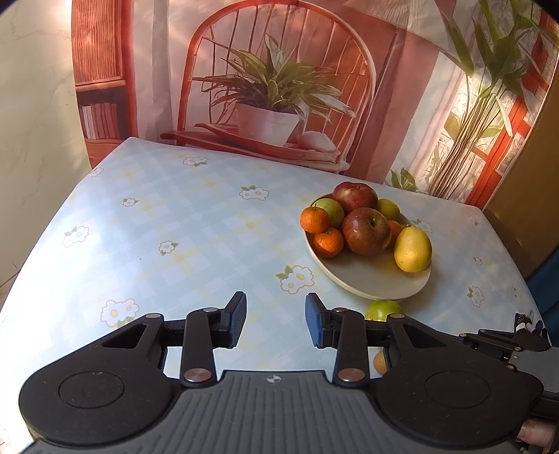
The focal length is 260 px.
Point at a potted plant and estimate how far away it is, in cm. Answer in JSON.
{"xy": [276, 92], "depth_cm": 49.0}
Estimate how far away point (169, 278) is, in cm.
28.0
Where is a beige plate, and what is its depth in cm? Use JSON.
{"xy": [371, 278], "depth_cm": 32.2}
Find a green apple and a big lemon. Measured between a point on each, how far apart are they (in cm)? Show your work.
Green apple: at (334, 210), depth ≈ 33.7 cm
Big lemon: at (412, 248), depth ≈ 30.9 cm
Offset across the image ≈ 11.3 cm
Depth offset = 33.7 − 30.9 = 2.8 cm
Distance = √(offset across the image² + depth offset²) = √(11.3² + 2.8²) = 11.6 cm
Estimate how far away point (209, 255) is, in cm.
31.3
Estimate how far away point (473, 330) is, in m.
0.28
